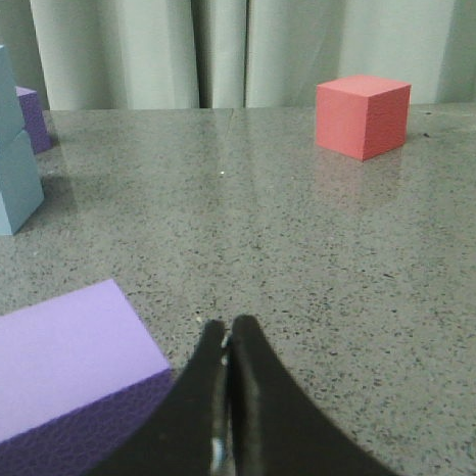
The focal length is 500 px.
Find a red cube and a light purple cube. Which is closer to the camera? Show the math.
Red cube: at (361, 108), depth ~ 44.5 cm
Light purple cube: at (61, 376), depth ~ 16.4 cm
Compare the depths: 16.4 < 44.5
Closer to the camera: light purple cube
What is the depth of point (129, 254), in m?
0.34
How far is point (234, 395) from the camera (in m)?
0.09
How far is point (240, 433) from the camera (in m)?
0.09
